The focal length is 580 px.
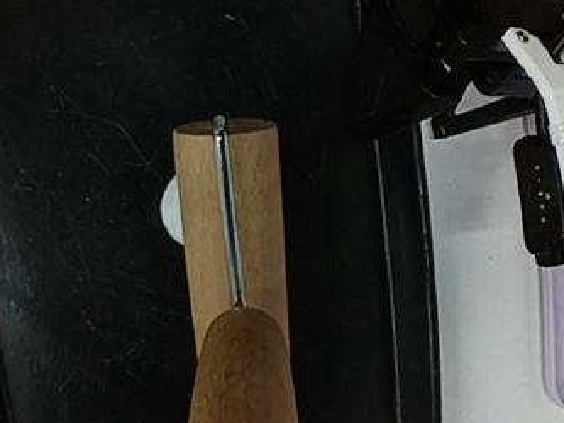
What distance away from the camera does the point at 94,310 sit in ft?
0.86

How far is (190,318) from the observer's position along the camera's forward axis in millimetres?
280

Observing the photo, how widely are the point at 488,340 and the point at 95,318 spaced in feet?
0.80

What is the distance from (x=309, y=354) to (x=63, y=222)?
14.4 cm

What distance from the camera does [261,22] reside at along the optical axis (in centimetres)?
30.4

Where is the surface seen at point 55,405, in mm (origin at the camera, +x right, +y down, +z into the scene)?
(-107, 92, 251)

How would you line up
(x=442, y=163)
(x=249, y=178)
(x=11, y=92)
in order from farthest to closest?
1. (x=442, y=163)
2. (x=11, y=92)
3. (x=249, y=178)

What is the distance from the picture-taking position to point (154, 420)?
270 mm

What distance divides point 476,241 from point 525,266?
4.9 centimetres

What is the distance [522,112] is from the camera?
0.28 meters

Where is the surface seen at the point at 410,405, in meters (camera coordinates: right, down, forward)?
(0.075, 0.111, 0.317)

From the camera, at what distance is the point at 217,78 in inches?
11.51

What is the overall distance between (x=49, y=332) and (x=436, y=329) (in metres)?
0.20

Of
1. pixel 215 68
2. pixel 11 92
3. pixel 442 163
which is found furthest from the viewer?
pixel 442 163

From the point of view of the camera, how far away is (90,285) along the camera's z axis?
0.860 feet

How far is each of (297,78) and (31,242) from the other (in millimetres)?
162

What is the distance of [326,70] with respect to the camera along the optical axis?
1.042 feet

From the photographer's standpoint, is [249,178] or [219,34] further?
[219,34]

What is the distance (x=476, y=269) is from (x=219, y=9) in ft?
0.72

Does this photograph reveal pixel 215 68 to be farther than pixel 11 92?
Yes

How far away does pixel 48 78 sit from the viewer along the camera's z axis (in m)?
0.26

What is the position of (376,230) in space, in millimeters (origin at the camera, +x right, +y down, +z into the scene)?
(53, 11, 324)

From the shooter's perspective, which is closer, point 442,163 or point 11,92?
point 11,92
